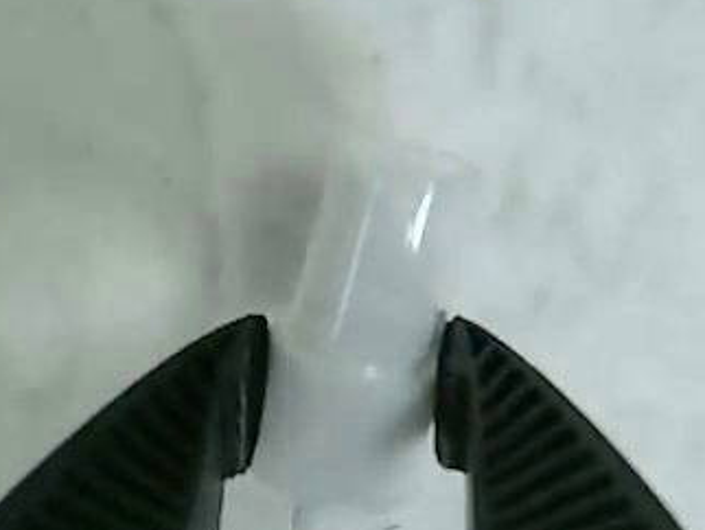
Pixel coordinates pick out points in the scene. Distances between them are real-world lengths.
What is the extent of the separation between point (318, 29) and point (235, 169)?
0.03 m

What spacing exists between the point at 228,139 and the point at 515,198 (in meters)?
0.04

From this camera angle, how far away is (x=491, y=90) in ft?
0.47

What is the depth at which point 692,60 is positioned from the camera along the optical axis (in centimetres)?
14.0

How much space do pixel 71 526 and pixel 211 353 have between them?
1.36 inches

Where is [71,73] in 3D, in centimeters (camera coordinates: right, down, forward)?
(-4.1, -2.8, 14.6)

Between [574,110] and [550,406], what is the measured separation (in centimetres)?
5.0

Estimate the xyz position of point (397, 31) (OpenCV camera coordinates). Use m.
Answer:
(0.006, -0.034, 0.142)

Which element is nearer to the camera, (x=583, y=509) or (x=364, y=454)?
(x=583, y=509)

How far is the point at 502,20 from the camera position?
140 mm

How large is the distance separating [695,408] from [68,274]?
0.10 metres

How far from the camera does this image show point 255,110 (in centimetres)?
14.7

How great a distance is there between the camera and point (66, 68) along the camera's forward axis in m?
0.15

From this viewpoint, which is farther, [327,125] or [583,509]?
[327,125]

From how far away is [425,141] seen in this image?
0.15 m

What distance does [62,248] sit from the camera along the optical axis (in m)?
0.16

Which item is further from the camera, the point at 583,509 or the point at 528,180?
the point at 528,180

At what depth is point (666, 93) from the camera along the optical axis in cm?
14.2

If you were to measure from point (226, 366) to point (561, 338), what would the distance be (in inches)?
2.32

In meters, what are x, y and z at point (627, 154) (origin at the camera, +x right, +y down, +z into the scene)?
(0.041, -0.016, 0.146)

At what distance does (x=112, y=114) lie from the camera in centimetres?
14.8
